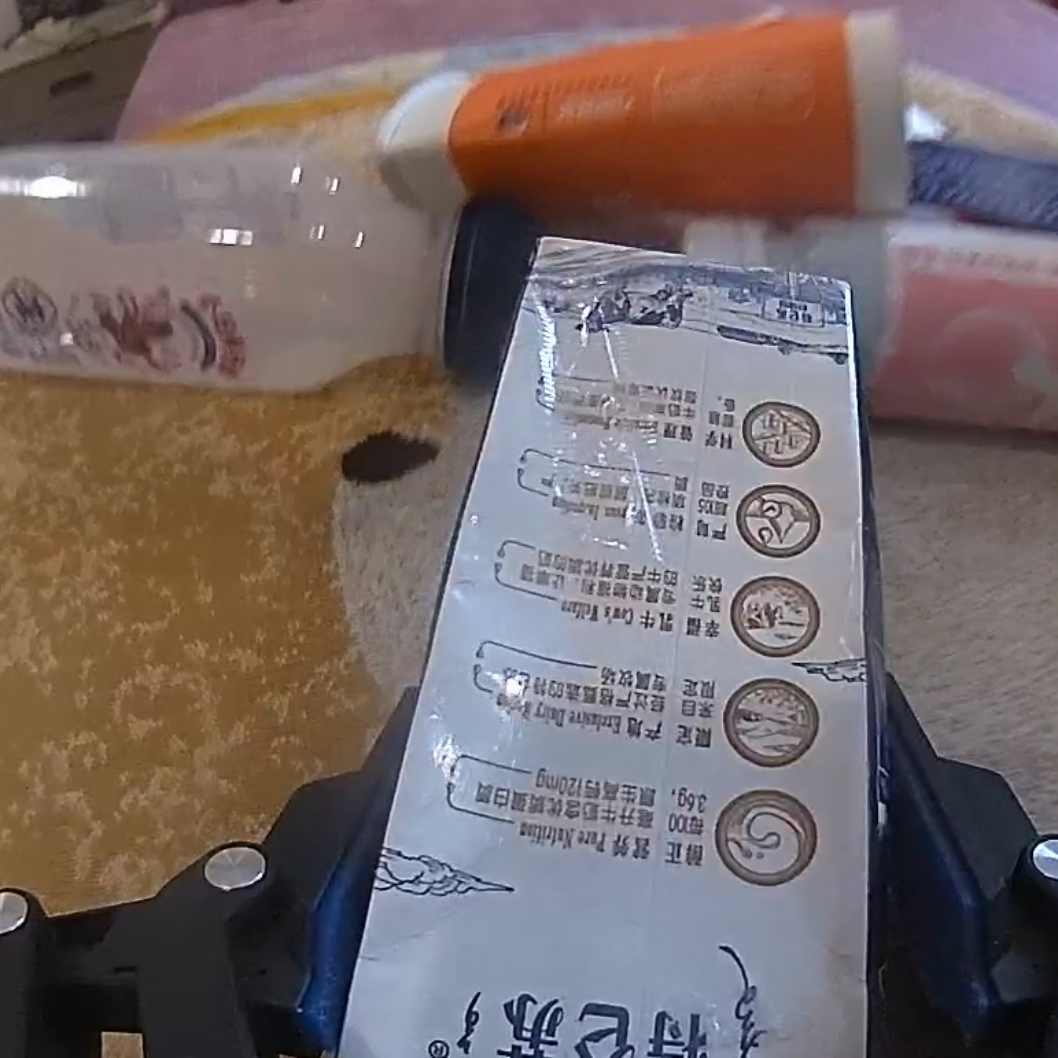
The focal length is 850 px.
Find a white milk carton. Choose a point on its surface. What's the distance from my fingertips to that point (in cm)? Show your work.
Where the fingertips would meet: at (653, 710), depth ~ 13.1 cm
White milk carton: at (611, 959), depth ~ 7.5 cm
Ahead = object depth - fingertip depth = 7.5 - 13.1 = -5.6 cm
Right of the fingertips ~ -0.4 cm
Down from the fingertips ~ 1.2 cm
Total distance = sqrt(ahead**2 + right**2 + down**2) = sqrt((-5.6)**2 + (-0.4)**2 + 1.2**2) = 5.7 cm
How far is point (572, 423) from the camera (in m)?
0.116
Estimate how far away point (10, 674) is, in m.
0.142
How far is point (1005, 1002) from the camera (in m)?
0.060
